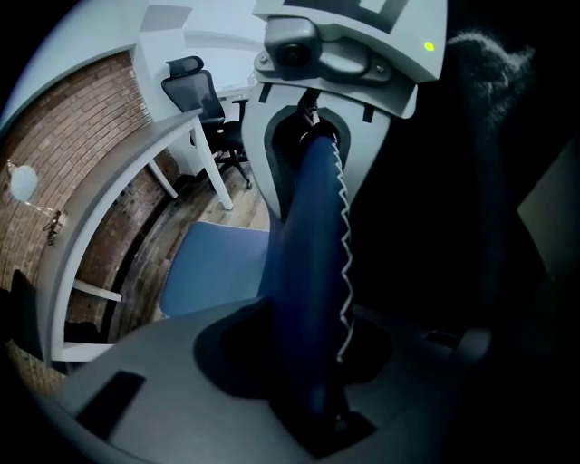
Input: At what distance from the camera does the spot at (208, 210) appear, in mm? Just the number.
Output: 1052
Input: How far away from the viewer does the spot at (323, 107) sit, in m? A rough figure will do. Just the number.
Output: 0.07
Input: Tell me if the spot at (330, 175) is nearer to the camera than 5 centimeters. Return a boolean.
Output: False
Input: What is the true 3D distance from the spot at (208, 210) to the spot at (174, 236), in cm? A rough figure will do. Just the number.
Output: 37
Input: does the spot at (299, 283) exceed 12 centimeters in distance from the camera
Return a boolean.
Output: False
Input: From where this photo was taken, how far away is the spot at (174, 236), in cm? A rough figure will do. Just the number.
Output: 92
